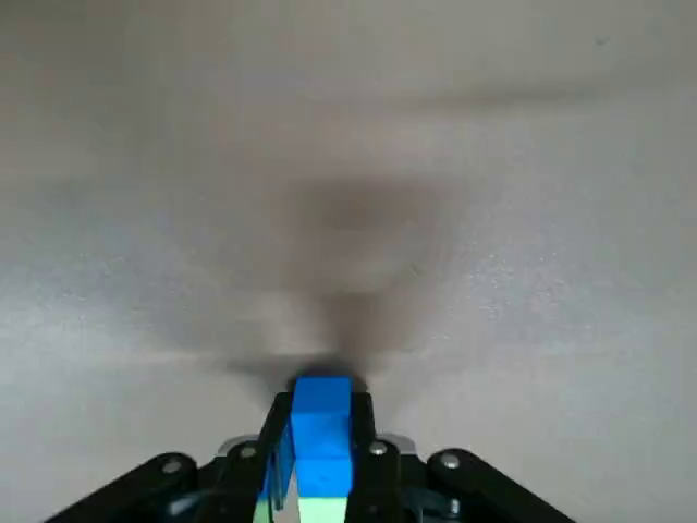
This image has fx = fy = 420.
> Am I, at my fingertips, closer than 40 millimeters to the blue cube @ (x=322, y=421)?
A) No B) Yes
B
